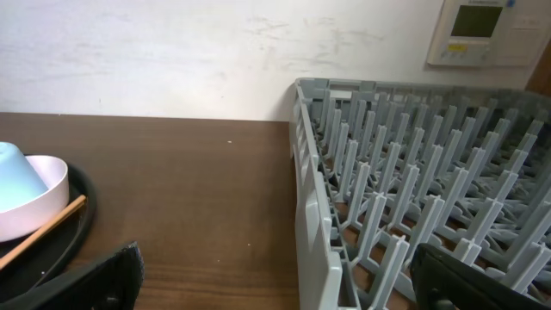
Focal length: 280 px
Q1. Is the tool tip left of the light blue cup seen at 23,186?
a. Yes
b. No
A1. b

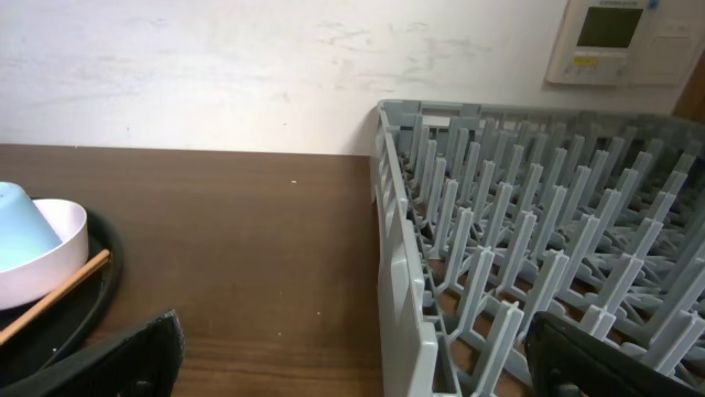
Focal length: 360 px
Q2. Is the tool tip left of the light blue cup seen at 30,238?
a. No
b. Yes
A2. a

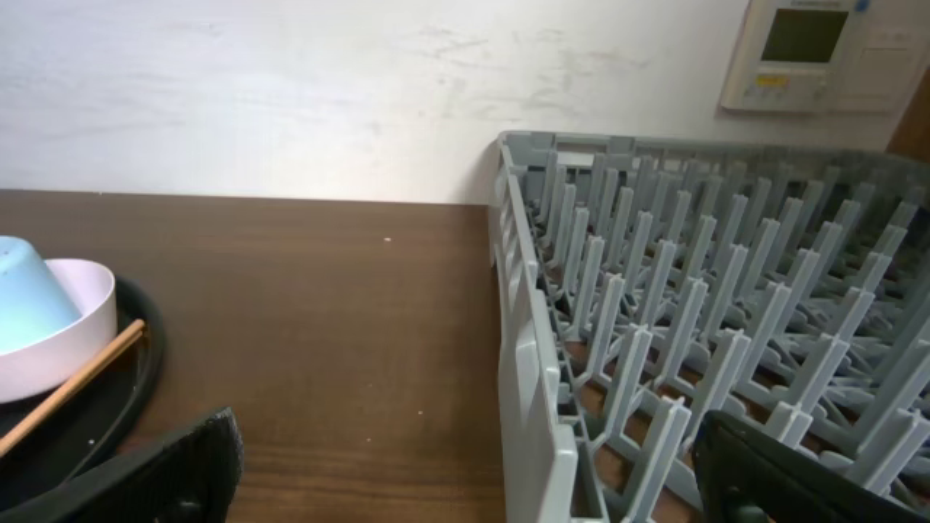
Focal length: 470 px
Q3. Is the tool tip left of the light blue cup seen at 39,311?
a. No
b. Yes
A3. a

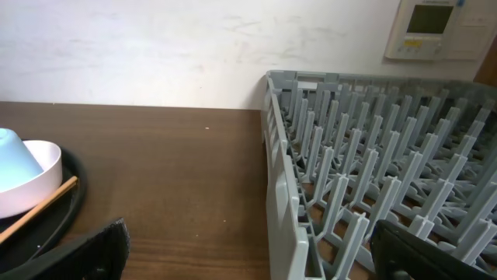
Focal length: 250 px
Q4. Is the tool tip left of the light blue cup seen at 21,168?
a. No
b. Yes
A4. a

